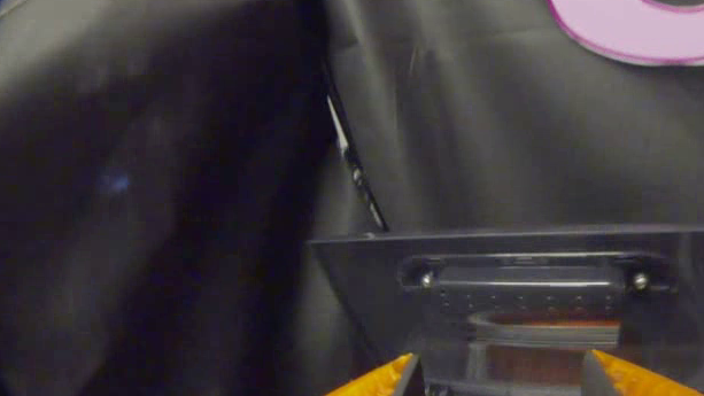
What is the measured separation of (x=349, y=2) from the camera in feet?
1.420

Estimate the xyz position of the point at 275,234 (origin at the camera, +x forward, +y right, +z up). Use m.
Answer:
(0.419, -0.089, -0.045)

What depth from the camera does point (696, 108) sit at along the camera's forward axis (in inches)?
9.84

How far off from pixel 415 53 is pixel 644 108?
0.275m

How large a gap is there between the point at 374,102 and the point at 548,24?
0.774ft

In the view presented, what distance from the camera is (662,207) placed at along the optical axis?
310mm

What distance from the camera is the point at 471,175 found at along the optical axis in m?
0.446

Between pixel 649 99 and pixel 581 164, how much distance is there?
0.117 metres

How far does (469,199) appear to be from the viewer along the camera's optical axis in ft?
1.503

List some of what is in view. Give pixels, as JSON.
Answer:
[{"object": "lid", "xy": [552, 297]}]

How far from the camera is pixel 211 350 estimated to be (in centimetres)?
34.5

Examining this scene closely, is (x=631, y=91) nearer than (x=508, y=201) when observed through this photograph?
Yes

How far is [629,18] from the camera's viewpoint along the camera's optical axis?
0.848 ft

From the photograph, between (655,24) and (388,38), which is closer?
(655,24)

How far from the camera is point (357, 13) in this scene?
0.434m

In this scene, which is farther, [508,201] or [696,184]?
[508,201]

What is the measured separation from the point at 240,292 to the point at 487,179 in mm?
324

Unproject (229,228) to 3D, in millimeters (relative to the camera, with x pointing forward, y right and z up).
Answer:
(377, -130, -34)
